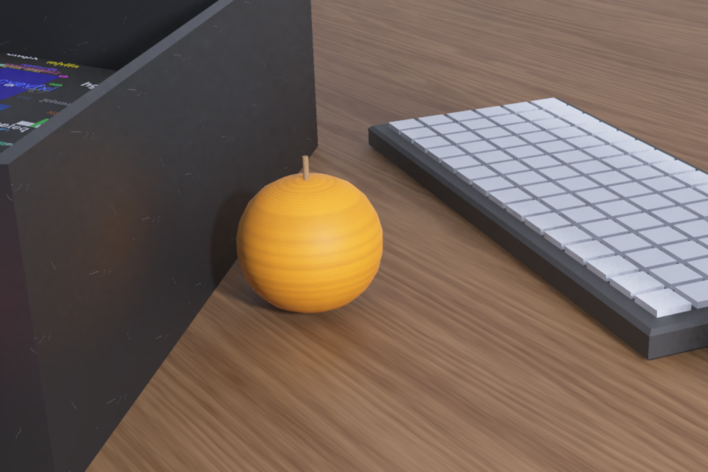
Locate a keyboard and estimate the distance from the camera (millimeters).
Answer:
(575,210), 593 millimeters

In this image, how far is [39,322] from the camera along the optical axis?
15.34 inches

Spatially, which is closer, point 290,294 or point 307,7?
point 290,294

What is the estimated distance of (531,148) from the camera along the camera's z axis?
0.681m

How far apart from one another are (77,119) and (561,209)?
0.879 feet

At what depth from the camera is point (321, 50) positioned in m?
0.975

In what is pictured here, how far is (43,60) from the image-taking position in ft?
2.309

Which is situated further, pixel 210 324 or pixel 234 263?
pixel 234 263

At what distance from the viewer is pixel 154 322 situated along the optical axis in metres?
0.490

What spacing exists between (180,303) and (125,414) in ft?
0.226

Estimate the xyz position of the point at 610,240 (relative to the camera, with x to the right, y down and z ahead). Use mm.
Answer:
(116, 2, 558)

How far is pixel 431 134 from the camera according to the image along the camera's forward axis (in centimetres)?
71.1

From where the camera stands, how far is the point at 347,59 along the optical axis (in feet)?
3.105

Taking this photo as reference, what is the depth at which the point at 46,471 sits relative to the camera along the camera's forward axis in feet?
1.332

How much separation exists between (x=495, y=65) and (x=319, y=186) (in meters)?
0.426

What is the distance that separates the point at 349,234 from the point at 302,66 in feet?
0.721

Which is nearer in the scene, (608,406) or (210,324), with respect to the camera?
(608,406)

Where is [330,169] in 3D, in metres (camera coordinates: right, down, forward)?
(-0.013, -0.038, 0.713)
